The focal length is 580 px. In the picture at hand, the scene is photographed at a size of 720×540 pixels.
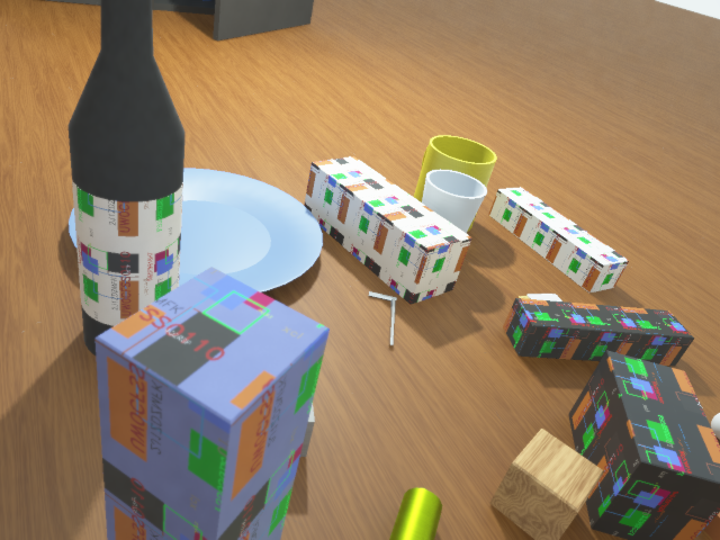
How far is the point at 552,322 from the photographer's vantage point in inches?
22.39

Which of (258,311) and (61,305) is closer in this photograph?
(258,311)

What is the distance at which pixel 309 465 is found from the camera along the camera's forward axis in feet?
1.38

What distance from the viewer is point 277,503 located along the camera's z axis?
1.016 ft

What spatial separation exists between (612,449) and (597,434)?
2.9 cm

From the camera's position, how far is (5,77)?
897 millimetres

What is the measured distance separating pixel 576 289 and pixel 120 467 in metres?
0.59

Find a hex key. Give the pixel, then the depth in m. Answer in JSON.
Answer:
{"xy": [392, 314], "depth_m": 0.584}

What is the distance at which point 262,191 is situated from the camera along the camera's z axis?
2.361 feet

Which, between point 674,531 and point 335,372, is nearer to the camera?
point 674,531

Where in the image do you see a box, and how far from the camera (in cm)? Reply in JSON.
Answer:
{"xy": [649, 452], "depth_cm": 39.4}

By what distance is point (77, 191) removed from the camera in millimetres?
385

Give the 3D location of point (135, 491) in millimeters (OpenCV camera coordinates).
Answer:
(-104, 103, 263)

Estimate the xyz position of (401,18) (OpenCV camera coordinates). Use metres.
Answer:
(0.140, -0.870, 2.014)

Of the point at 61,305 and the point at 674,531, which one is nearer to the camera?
the point at 674,531

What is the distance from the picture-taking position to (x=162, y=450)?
236 mm

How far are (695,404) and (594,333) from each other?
0.14 m

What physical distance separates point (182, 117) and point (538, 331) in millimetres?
642

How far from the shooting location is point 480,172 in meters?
0.72
